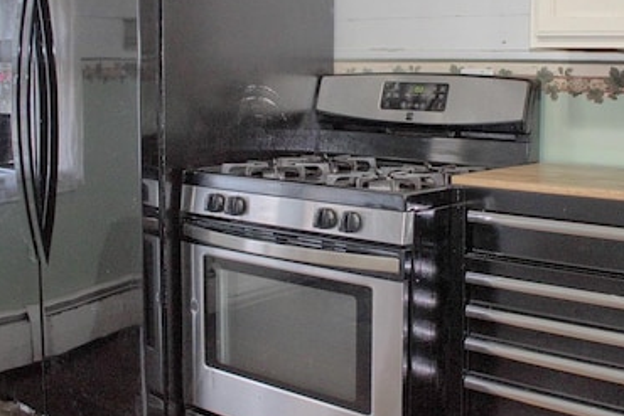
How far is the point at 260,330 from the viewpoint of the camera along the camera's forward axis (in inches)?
100

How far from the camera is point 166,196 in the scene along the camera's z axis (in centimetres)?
269

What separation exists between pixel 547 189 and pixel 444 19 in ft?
3.11

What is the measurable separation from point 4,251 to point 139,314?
31.1 inches

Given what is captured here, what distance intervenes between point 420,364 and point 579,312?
0.41 m

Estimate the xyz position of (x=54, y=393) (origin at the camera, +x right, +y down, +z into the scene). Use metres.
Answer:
(-0.84, 0.61, 3.13)

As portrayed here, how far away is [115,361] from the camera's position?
2855 millimetres

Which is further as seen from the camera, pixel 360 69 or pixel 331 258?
pixel 360 69

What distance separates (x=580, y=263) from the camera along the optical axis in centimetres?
208

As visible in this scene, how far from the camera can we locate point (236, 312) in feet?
8.54

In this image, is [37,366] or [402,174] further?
[37,366]

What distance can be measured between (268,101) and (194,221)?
504mm

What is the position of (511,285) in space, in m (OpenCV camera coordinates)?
(0.48, 0.19, 2.18)

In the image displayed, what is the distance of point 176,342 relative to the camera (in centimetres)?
275

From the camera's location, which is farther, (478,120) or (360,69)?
(360,69)

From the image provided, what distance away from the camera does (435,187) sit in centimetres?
231

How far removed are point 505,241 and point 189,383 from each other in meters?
1.07

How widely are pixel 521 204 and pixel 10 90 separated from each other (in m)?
1.83

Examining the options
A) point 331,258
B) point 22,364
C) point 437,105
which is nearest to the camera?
point 331,258

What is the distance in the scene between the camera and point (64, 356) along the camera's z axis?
3.07 metres

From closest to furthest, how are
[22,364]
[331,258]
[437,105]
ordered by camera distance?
[331,258] < [437,105] < [22,364]

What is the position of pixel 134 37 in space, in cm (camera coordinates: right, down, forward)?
(-50, -48, 261)

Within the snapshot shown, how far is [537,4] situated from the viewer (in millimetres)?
2330
